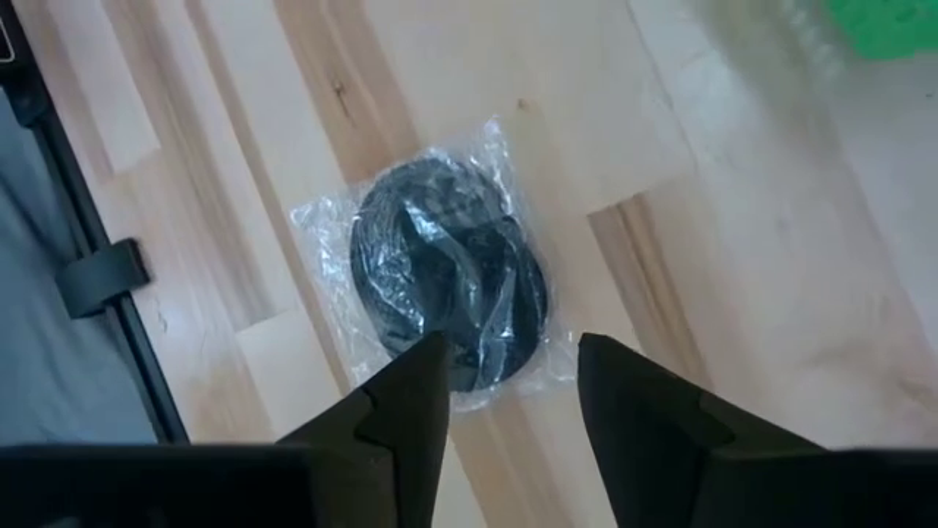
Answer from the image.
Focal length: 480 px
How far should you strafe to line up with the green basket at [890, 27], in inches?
For the green basket at [890, 27]: 4.4 in to the right.
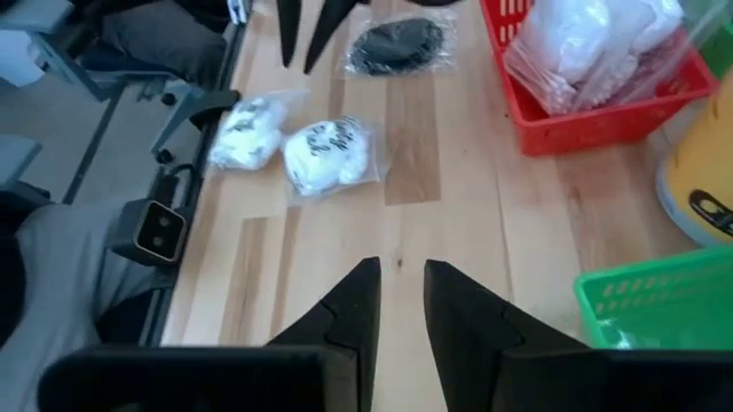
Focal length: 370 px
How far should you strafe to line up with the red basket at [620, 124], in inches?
For the red basket at [620, 124]: 6.2 in to the right.
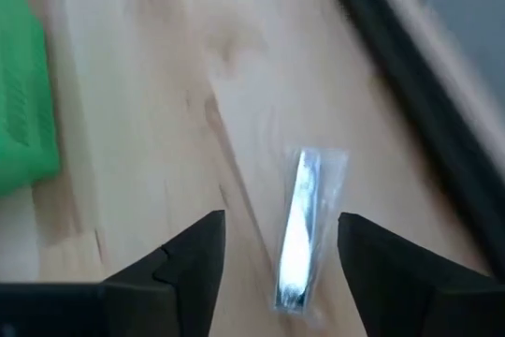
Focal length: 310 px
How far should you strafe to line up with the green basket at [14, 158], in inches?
For the green basket at [14, 158]: 5.2 in to the left.
